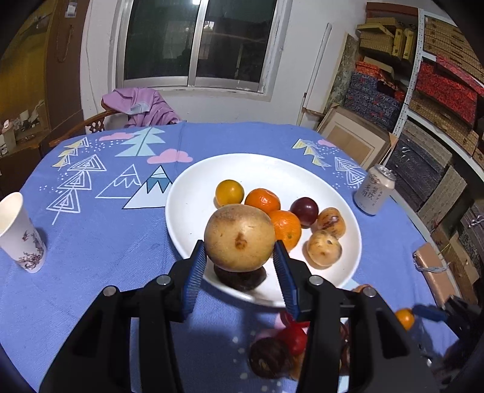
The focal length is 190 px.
**Question:** Teleop here, how wide is the big tan round fruit at column 239, row 238 so I can set the jaws in mm?
**Answer:** Approx. 45 mm

**Question:** Which is nearer to us in this shot, the white plate or the big tan round fruit at column 239, row 238?
**Answer:** The big tan round fruit

**Question:** How far does the camera sit from the purple garment in mm?
**Answer:** Approx. 765 mm

**Question:** Could you work out the distance between the big tan round fruit at column 239, row 238 and the purple garment at column 143, row 105 in mm?
**Answer:** Approx. 957 mm

